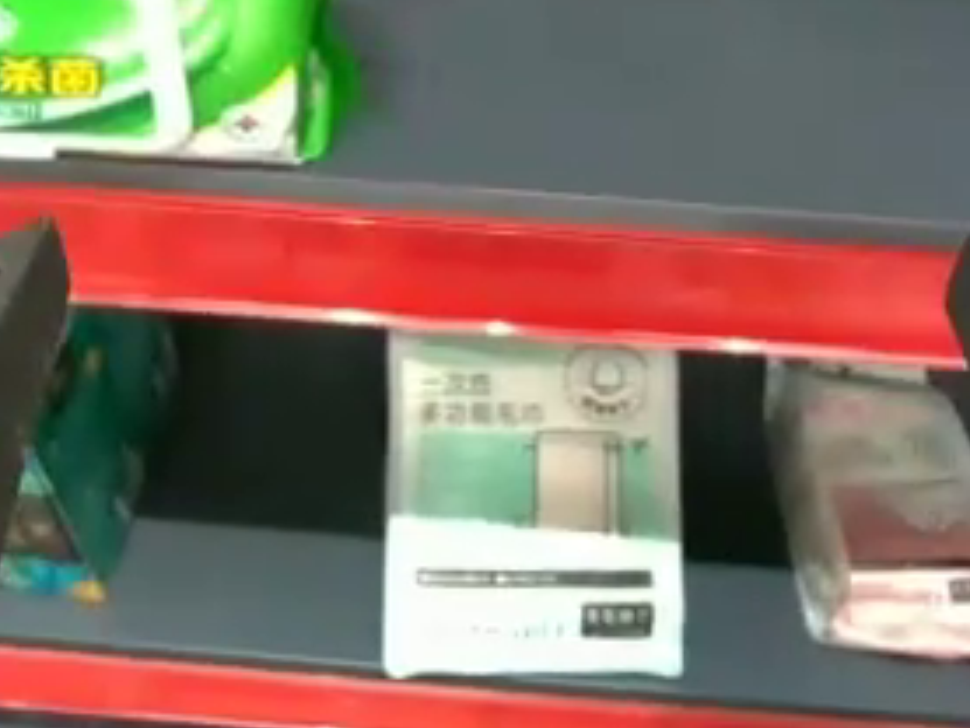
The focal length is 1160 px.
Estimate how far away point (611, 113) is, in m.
0.385
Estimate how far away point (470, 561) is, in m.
0.641
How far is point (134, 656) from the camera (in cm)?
63.8
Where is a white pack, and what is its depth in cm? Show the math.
Location: (537, 425)
Opposite edges: (390, 505), (677, 505)
Apparent span = 677 - 390 = 287 px
Physical span ≈ 16.1 cm
Depth = focal length · physical span / apparent span = 1160 · 16.1 / 287 = 65.1 cm
